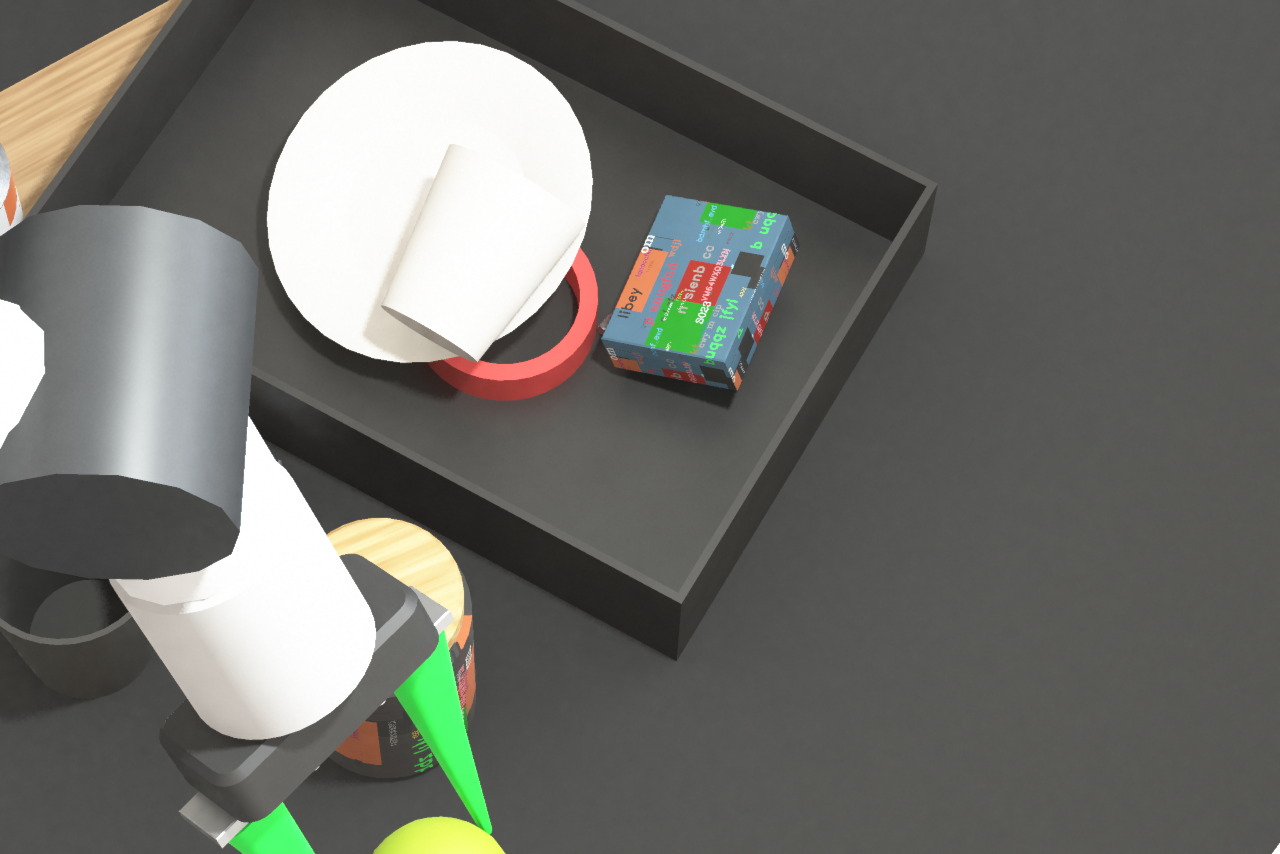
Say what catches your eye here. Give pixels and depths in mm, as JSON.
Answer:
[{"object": "box", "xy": [701, 292], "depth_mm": 1883}]

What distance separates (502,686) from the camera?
185.0cm

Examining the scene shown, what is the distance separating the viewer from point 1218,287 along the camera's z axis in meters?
1.949

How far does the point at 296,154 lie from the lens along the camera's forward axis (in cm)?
192.7

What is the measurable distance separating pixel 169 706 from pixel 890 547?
36.4 cm

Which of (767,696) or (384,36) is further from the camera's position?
(384,36)

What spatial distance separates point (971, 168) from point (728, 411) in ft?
0.628

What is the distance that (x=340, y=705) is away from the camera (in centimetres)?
135.3

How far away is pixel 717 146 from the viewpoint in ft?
6.450

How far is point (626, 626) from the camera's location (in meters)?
1.853

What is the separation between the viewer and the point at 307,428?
1.856 metres

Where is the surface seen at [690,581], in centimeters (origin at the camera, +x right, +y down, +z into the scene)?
(2.4, 7.3, 179.4)

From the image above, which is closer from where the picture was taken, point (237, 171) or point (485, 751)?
point (485, 751)

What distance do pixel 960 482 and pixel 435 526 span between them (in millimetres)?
264

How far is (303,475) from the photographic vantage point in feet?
6.216

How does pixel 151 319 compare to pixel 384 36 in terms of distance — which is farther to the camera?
pixel 384 36

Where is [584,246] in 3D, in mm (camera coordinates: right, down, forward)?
(-28, -93, 1947)

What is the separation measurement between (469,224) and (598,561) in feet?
0.569
